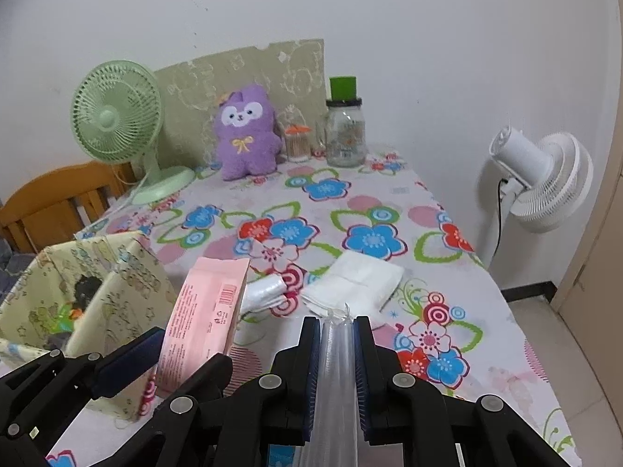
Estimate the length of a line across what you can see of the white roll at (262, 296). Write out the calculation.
True span ~ 3.4 cm
Edge pixels: (257, 279), (267, 310)
Span in the image = sqrt((267 - 257)**2 + (310 - 279)**2) = 33 px
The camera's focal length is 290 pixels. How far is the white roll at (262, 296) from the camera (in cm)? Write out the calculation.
Depth = focal length * true span / span in the image = 290 * 3.4 / 33 = 29.9 cm
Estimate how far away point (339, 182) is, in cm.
52.3
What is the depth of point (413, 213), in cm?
42.2
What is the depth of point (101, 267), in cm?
24.8
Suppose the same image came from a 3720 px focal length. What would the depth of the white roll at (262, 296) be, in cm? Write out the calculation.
Depth = focal length * true span / span in the image = 3720 * 3.4 / 33 = 383.3 cm
